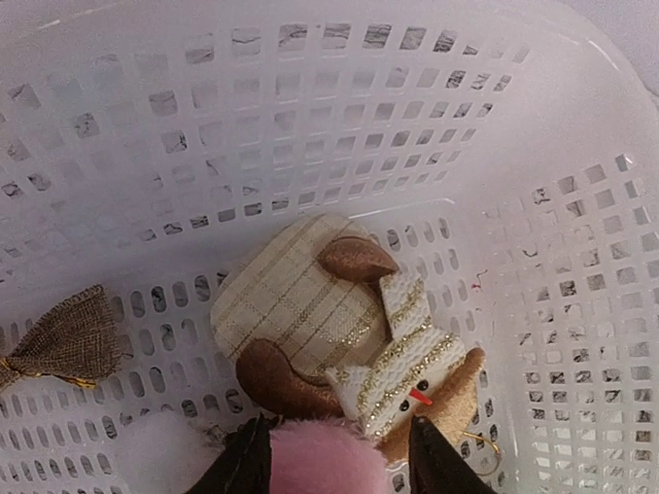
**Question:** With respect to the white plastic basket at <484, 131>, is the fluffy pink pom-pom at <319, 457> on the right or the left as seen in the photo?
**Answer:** Left.

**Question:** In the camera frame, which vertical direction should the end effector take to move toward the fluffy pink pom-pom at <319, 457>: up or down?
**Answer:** Down.

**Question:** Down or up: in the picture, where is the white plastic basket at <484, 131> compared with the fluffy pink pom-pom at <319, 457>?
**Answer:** Up.

